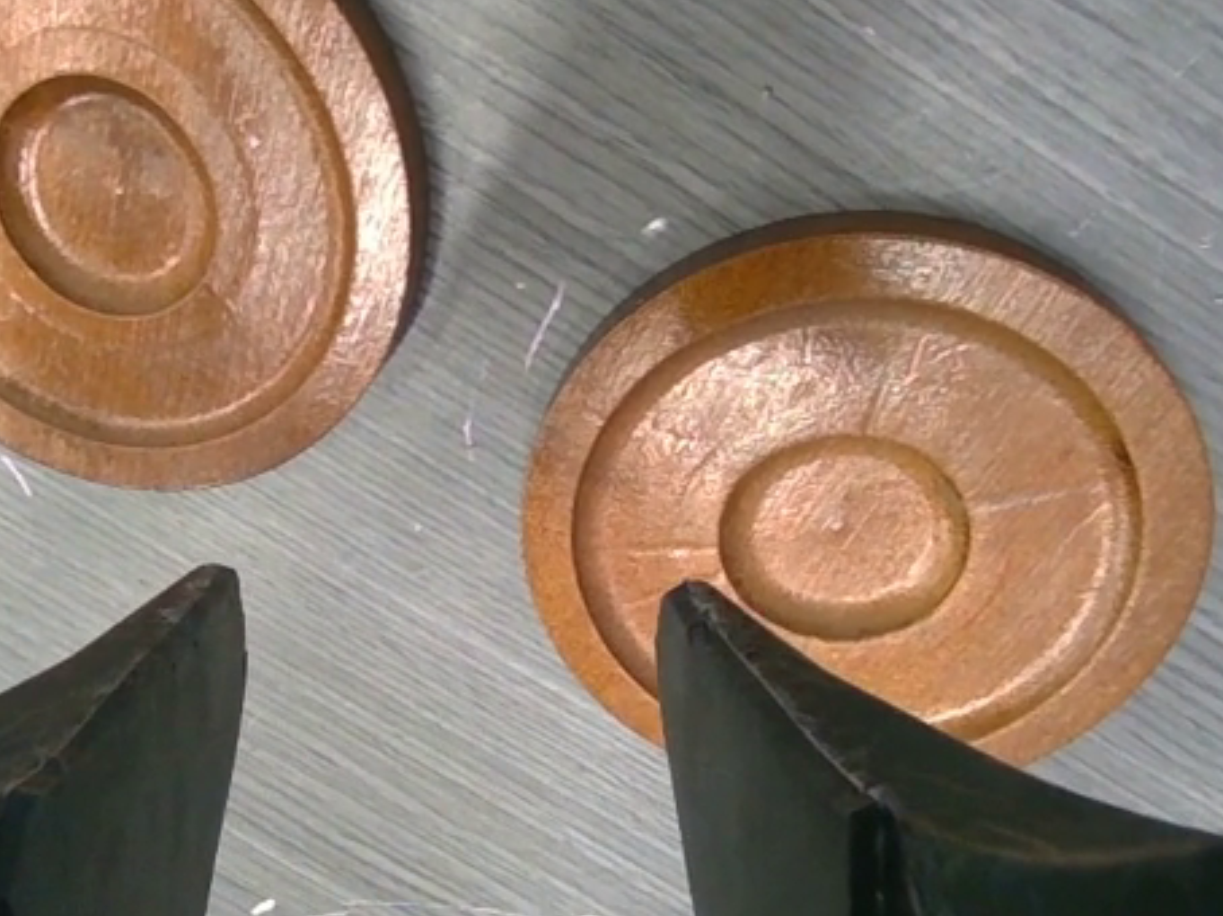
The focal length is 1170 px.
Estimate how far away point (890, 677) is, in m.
0.206
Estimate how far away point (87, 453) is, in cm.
21.5
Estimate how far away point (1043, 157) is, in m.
0.168
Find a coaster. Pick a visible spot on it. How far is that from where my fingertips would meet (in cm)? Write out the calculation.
Where the fingertips would meet: at (447, 603), depth ≈ 14.9 cm
Coaster: at (868, 435), depth ≈ 18.6 cm
Forward = object depth - fingertip depth = 18.6 - 14.9 = 3.7 cm
Right of the fingertips ≈ 6.7 cm
Down from the fingertips ≈ -2.2 cm
Straight-line distance = sqrt(forward^2 + right^2 + down^2) = sqrt(3.7^2 + 6.7^2 + (-2.2)^2) = 8.0 cm
